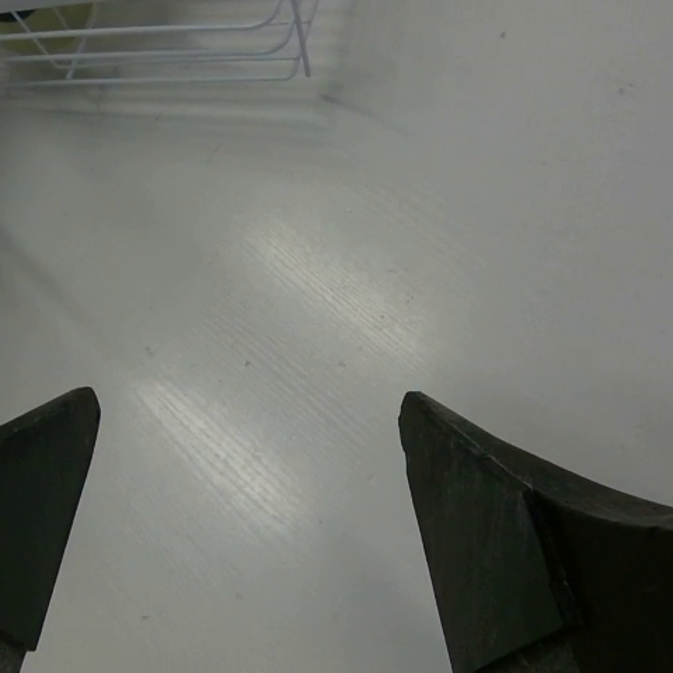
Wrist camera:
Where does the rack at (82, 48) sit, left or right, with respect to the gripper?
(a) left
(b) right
(a)
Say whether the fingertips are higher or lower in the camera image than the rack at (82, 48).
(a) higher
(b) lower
(b)
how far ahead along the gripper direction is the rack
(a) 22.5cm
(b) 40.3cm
(b)
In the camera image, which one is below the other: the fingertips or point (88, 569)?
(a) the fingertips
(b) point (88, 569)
(b)
